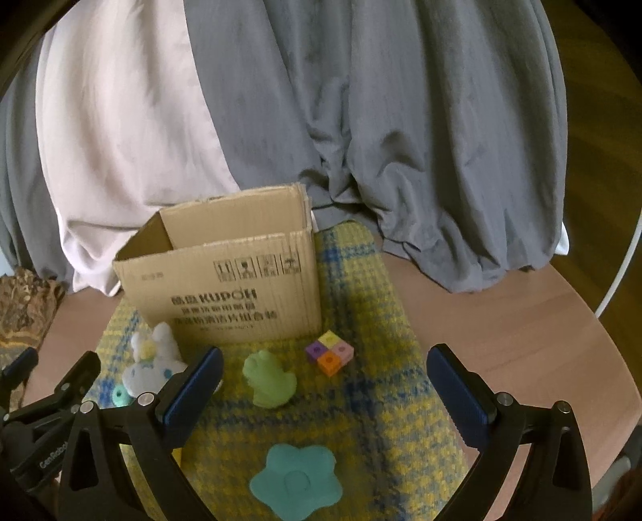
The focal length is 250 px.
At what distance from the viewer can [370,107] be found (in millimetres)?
287

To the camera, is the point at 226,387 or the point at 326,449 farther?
the point at 226,387

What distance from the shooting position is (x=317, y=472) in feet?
0.52

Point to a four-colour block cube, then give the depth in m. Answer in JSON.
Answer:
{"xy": [329, 356], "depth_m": 0.263}

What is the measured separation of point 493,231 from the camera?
30.8 centimetres

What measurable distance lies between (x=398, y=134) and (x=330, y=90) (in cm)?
15.4

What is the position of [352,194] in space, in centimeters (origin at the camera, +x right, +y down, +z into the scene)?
(5.7, -16.2, 47.5)

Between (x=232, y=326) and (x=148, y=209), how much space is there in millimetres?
357

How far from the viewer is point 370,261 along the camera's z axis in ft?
1.40

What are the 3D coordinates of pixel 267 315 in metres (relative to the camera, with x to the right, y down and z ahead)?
(-0.062, 0.044, 0.267)

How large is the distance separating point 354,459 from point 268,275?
0.20 m

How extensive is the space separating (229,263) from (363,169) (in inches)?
9.97

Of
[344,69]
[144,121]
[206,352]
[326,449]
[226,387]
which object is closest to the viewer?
[206,352]

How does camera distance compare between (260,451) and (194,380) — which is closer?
(194,380)

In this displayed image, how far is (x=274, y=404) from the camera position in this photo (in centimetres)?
22.6

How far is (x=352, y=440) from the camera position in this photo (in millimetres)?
198

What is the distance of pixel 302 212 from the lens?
357mm

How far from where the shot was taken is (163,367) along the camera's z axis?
0.704 ft
